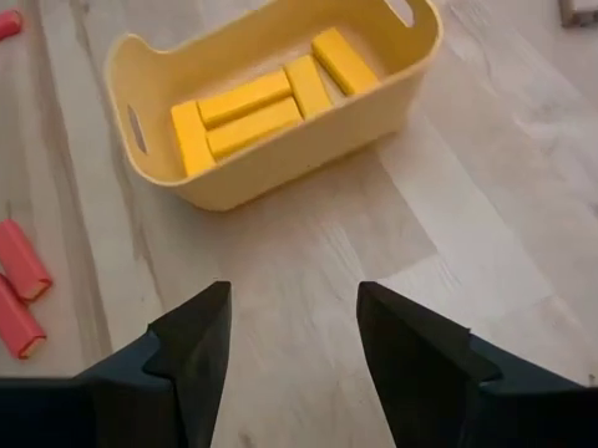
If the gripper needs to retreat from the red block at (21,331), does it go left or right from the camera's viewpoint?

right

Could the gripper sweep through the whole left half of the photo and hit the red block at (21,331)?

yes

